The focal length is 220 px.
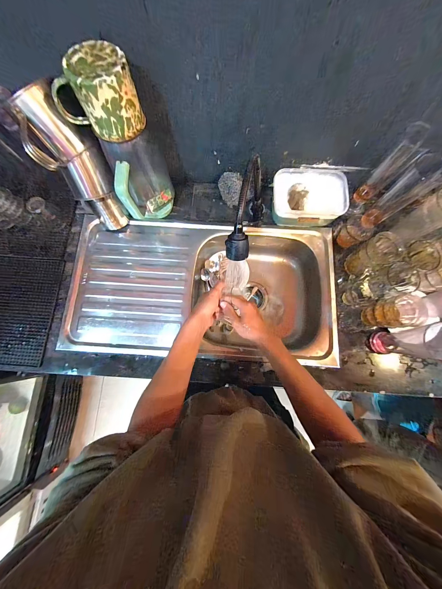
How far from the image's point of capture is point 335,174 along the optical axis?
607 millimetres

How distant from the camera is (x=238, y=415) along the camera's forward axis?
36.4cm

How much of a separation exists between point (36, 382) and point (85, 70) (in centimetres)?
126.1

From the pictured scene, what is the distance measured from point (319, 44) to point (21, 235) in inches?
35.56

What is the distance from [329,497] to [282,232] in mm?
605

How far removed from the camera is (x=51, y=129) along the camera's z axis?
44.4 cm

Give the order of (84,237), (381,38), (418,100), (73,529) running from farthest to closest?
(84,237)
(418,100)
(381,38)
(73,529)

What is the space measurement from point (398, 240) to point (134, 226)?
737 millimetres

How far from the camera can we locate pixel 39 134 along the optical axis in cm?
43.4

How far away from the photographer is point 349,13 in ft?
1.125

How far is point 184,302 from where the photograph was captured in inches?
24.37

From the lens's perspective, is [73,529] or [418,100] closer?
[73,529]

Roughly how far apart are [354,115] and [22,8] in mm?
763

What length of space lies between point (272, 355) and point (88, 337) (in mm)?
489

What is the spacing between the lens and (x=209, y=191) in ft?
2.256

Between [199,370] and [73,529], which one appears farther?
[199,370]

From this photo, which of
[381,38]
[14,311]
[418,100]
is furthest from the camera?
[14,311]

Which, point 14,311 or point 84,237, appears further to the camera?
point 14,311

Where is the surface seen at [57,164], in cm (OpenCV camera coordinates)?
(-34.7, -27.5, 46.5)

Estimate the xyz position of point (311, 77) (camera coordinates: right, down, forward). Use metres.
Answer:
(0.177, -0.425, 0.430)

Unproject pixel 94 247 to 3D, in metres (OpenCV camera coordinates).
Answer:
(-0.389, -0.143, 0.674)

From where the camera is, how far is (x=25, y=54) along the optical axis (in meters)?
0.517

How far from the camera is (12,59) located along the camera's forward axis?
50.4cm
